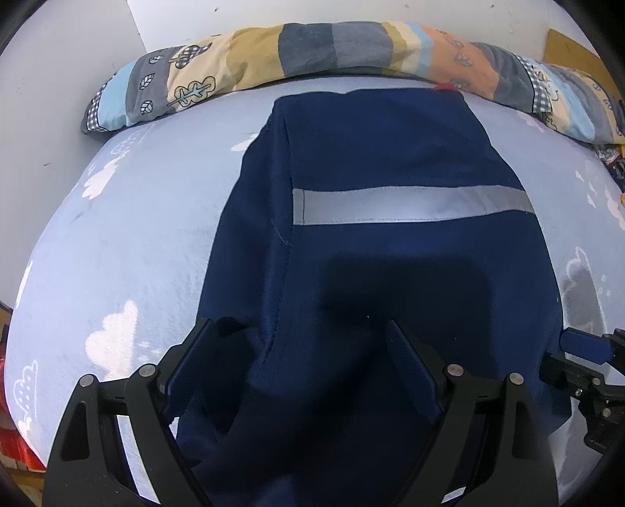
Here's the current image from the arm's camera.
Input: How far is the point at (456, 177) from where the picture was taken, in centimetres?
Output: 13.2 cm
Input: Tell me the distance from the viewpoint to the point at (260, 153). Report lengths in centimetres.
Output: 15.1 cm
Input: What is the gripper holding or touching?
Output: Possibly the navy cloth; contact isn't clear
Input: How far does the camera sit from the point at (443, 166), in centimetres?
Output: 13.7 cm
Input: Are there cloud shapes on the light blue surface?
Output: Yes, there are white cloud shapes on it.
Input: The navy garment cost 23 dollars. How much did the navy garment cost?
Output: 23 dollars
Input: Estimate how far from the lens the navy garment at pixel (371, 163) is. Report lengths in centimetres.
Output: 13.6 cm
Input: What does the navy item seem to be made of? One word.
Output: Fabric
